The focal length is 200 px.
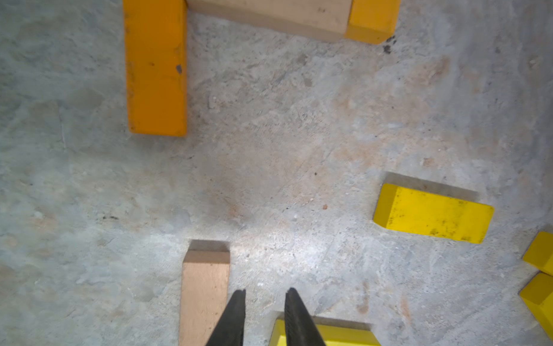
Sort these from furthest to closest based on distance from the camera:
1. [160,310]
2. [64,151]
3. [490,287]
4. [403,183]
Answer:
[490,287] > [403,183] > [160,310] > [64,151]

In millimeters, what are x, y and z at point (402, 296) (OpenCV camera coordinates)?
(109, 101, 176)

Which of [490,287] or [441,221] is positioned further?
[490,287]

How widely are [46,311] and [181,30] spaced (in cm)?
18.6

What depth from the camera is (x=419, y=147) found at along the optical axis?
156 millimetres

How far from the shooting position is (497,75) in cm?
16.0

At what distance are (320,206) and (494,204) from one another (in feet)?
0.511

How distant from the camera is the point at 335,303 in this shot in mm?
163

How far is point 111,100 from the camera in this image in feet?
0.365

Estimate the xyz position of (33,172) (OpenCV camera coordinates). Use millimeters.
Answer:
(-141, 0, 107)

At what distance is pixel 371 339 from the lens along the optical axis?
6.44 inches

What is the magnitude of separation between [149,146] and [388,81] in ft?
0.528

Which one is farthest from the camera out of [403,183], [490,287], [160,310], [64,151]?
[490,287]

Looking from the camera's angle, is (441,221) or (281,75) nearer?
(281,75)

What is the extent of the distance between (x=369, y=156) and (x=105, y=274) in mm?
196

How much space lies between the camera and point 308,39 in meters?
0.129

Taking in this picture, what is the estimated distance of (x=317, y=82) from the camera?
5.26 inches

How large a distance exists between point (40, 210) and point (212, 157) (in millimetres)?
106

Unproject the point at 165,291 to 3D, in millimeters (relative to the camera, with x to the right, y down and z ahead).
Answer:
(-78, 78, 132)

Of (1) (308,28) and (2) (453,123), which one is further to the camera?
(2) (453,123)

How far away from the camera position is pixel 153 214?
0.124 meters

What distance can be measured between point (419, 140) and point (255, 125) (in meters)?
0.122

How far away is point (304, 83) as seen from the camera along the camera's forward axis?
5.19 inches
